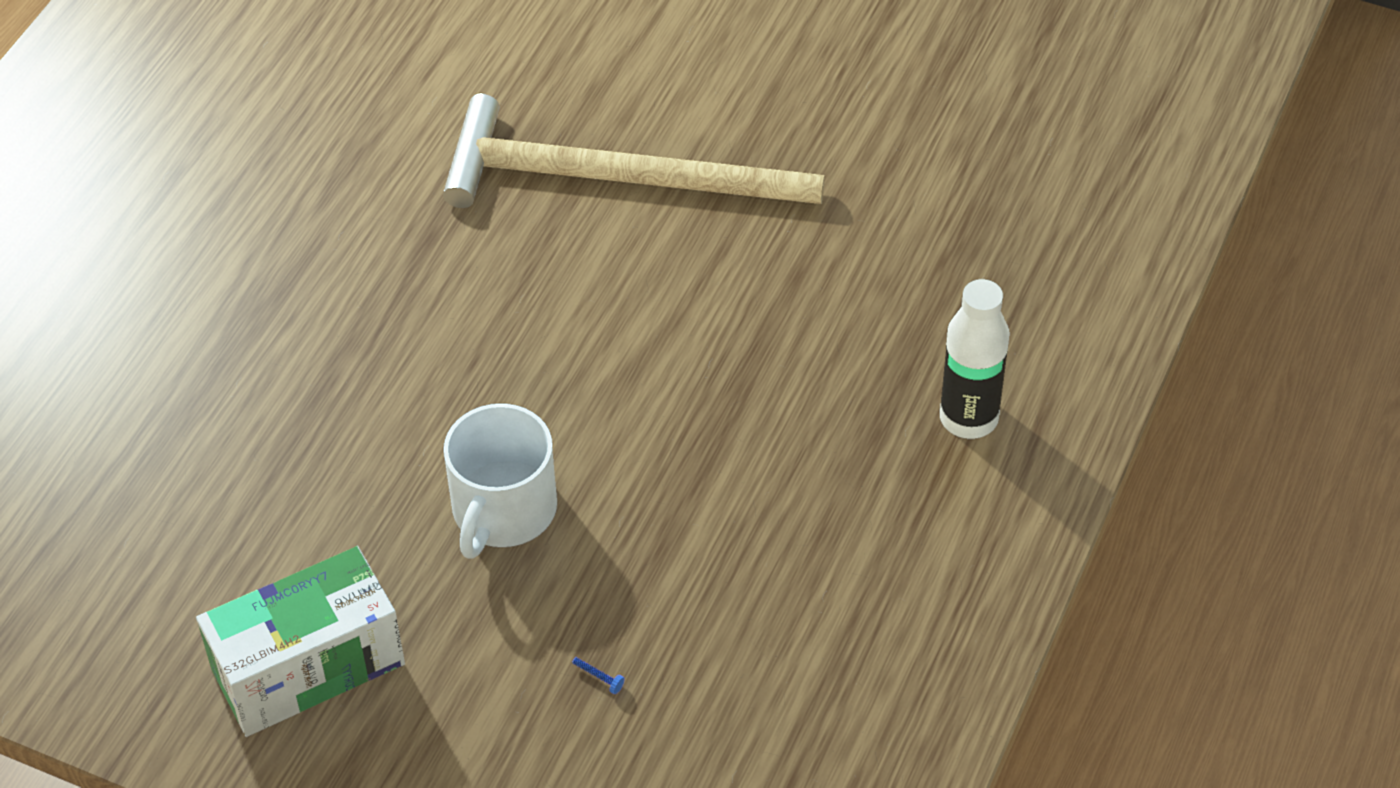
(1) Estimate the camera's range to the surface at (314, 619).
Solution: about 1.97 m
(2) camera to the hammer @ (607, 165) distance pls
Solution: about 2.31 m
(3) For this image, determine the depth of the box @ (301, 640).
Solution: about 1.96 m
(4) Checking: how far is the bottle @ (975, 362) from my camera right now?
Solution: about 2.08 m
